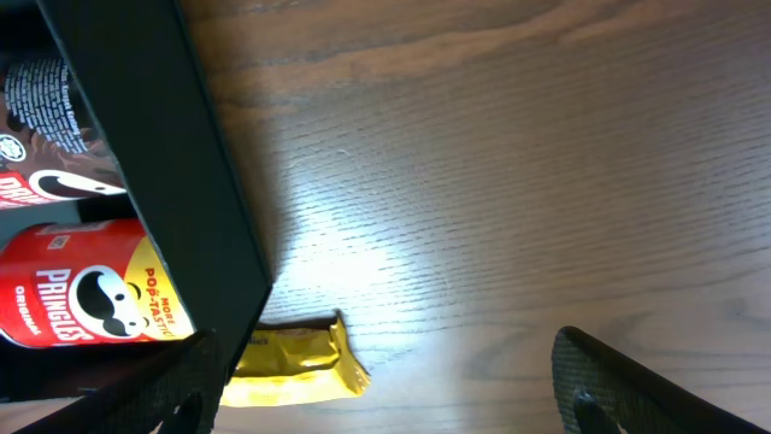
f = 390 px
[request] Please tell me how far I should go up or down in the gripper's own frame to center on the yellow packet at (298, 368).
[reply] Down 125 mm
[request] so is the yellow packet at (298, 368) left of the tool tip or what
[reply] Yes
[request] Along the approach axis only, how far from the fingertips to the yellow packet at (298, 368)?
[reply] Around 117 mm
